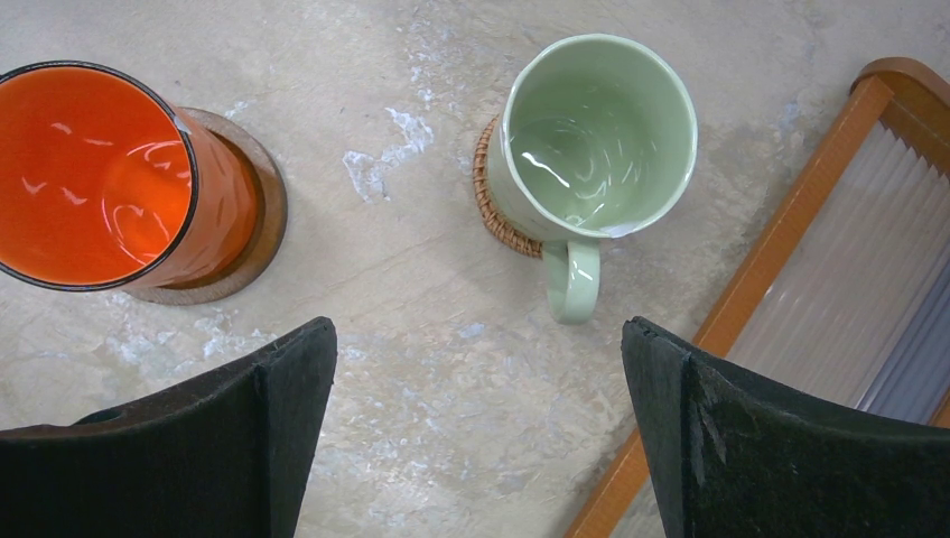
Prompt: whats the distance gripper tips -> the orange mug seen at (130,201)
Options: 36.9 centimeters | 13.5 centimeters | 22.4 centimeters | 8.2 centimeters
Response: 22.4 centimeters

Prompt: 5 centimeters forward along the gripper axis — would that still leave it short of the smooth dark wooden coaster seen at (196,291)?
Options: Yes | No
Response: Yes

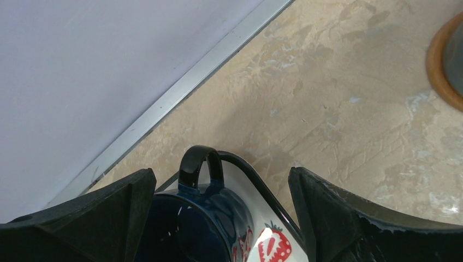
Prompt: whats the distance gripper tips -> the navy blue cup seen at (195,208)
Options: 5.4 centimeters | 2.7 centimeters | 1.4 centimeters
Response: 2.7 centimeters

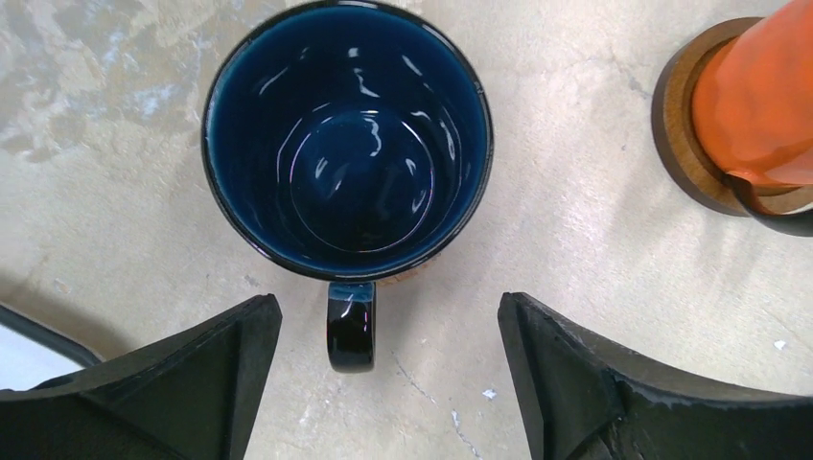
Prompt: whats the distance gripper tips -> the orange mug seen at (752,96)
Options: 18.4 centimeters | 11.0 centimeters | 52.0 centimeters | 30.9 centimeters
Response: 18.4 centimeters

